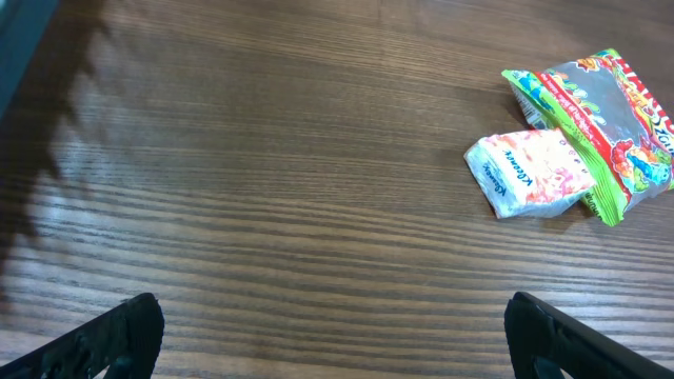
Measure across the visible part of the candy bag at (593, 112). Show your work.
Real span ≈ 12.0 cm
Edges: (560, 65), (652, 196)
Span in the image = sqrt((652 - 560)^2 + (196 - 65)^2) = 160 px
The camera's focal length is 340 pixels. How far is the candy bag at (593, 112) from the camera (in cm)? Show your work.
Depth = focal length * real span / span in the image = 340 * 12.0 / 160 = 25.5 cm
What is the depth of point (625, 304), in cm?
23.7
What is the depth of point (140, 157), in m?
0.21
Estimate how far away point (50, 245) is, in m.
0.18
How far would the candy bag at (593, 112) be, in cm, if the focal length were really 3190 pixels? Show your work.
Depth = focal length * real span / span in the image = 3190 * 12.0 / 160 = 239.2 cm
